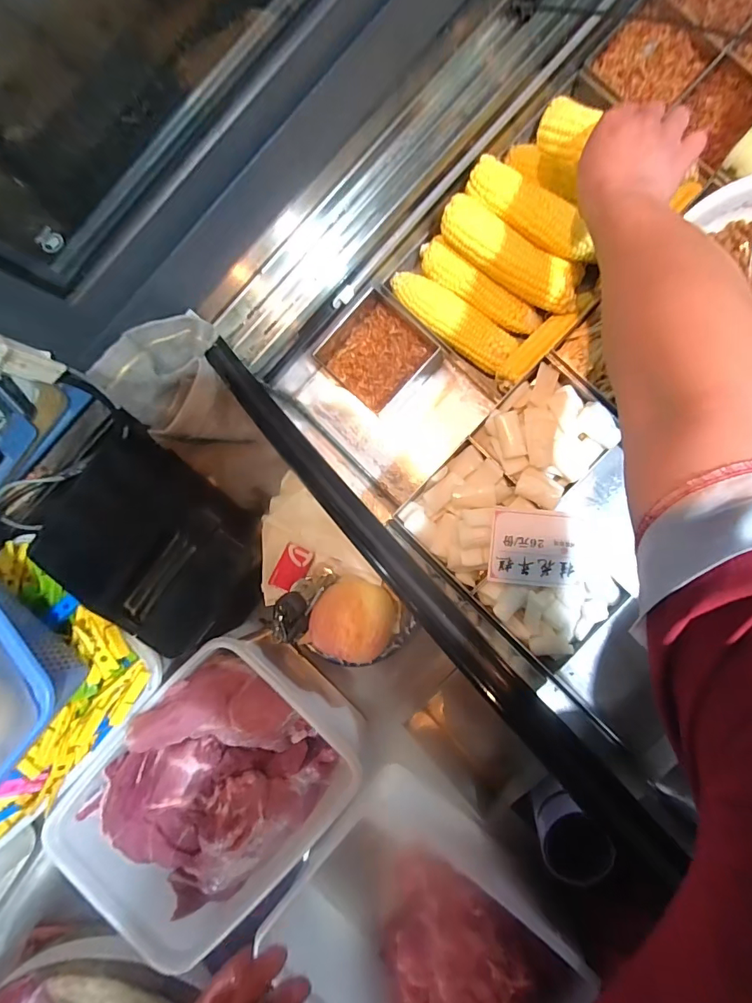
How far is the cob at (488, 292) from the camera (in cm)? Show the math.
Endpoints: (421, 247), (531, 333)
Actual size ≈ 18.1 cm
Size in pixels = √((531 - 421)² + (333 - 247)²) = 140 px
Focal length ≈ 460 px
Distance from the camera = focal length × actual size / size in pixels = 460 × 18.1 / 140 = 59.5 cm
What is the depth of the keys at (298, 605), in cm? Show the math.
Endpoints: (326, 567), (281, 642)
Actual size ≈ 9.0 cm
Size in pixels = √((326 - 281)² + (642 - 567)²) = 87 px
Distance from the camera = focal length × actual size / size in pixels = 460 × 9.0 / 87 = 47.6 cm
